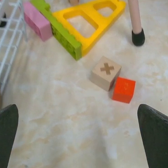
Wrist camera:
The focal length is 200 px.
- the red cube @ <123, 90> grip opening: 26 mm
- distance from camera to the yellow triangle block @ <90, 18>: 332 mm
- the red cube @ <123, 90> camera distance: 256 mm
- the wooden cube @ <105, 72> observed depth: 263 mm
